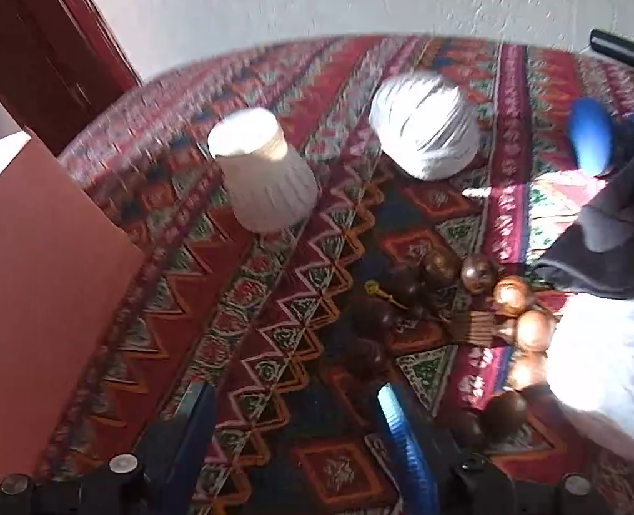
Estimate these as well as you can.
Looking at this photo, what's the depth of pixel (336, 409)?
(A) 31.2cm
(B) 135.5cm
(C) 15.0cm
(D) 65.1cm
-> C
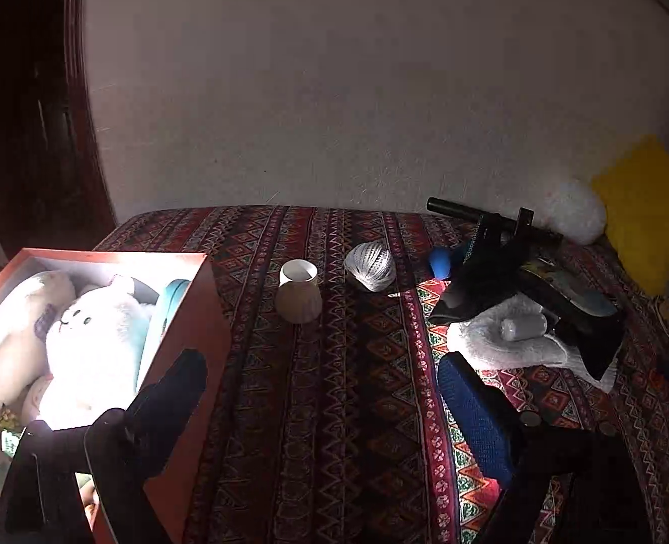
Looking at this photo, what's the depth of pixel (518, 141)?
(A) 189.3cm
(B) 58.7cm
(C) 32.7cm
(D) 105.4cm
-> B
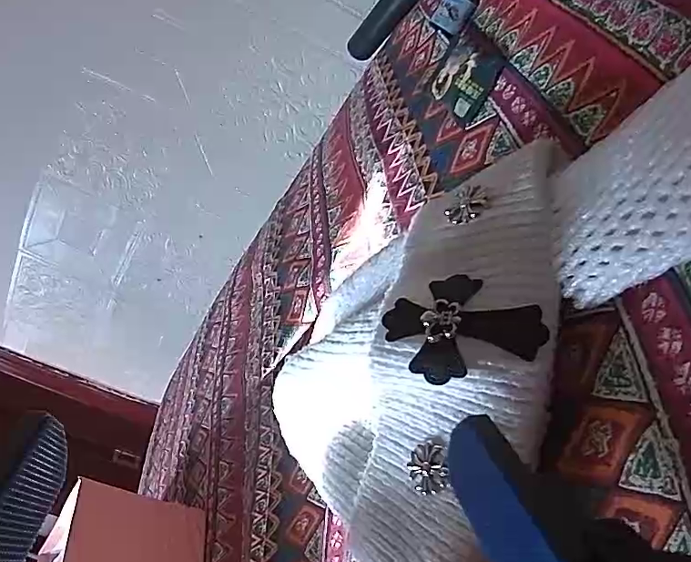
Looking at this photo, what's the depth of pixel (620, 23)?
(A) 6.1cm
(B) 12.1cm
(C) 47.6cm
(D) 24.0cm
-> D
